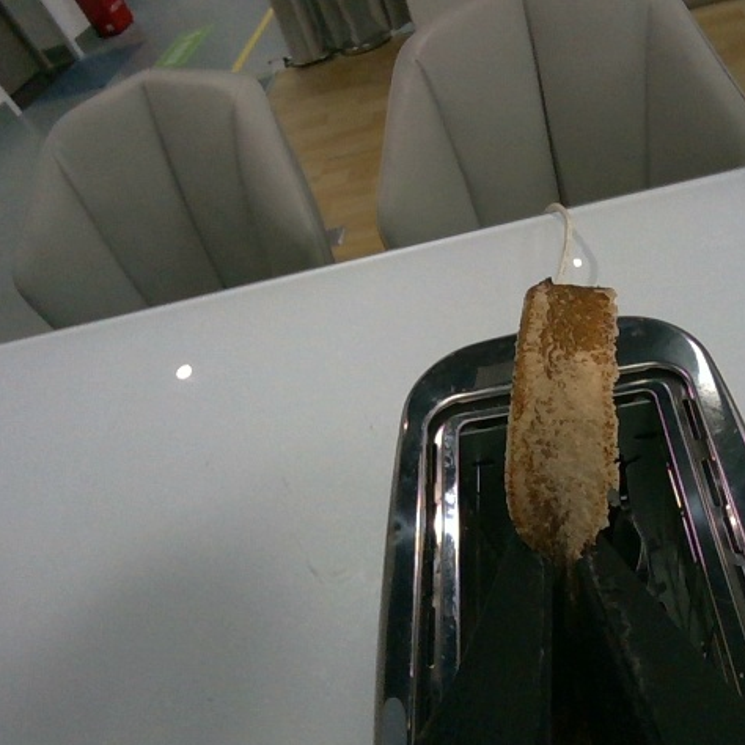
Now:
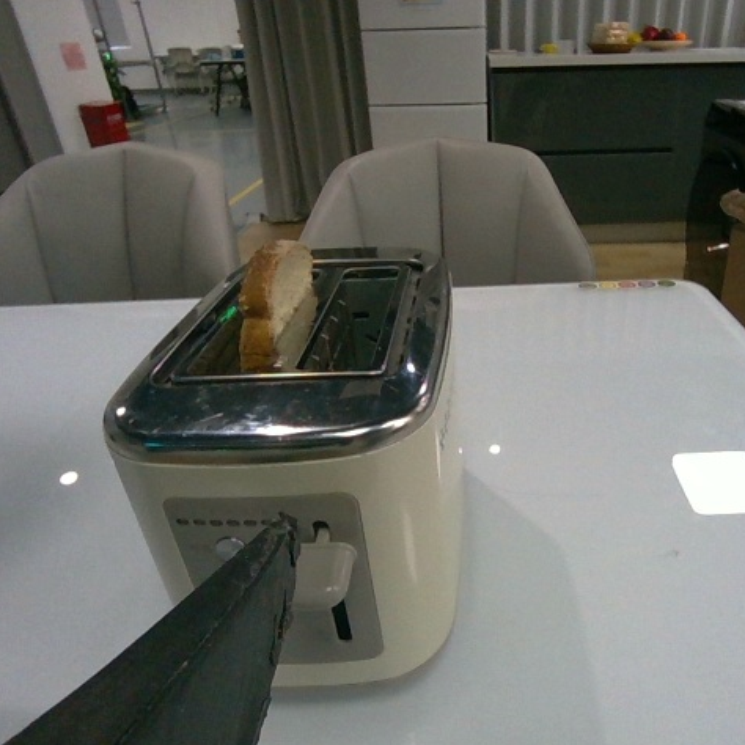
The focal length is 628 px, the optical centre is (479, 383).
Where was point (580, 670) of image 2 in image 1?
out of view
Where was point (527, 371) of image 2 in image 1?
[731, 341]
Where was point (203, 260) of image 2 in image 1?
[273, 211]
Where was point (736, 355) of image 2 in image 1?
out of view
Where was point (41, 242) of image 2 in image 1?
[93, 218]
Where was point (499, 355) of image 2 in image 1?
[685, 318]
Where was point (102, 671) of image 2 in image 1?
on the gripper
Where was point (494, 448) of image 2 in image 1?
hidden
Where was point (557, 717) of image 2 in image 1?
out of view
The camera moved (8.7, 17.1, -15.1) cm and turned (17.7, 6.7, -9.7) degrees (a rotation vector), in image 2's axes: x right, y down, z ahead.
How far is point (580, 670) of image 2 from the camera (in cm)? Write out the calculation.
Same point in image 1: out of view, so can't triangulate
Depth by eye ≈ 37.0 cm
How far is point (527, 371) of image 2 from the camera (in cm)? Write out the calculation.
Same point in image 1: (731, 341)
Lens distortion: small
Corrected for the turn = (731, 341) rotated by (-17.7, -6.7, 9.7) degrees = (644, 573)
Shift in y = 573 - 371 = 202 px
Pixels from centre = 573 - 383 = 190 px
Depth = (focal length · move down - pixels from centre · move ahead) / shift = (628 · 17.1 - 190 · (-15.1)) / 202 = (10738.8 - (-2869)) / 202 = 13607.8 / 202 = 67.4 cm
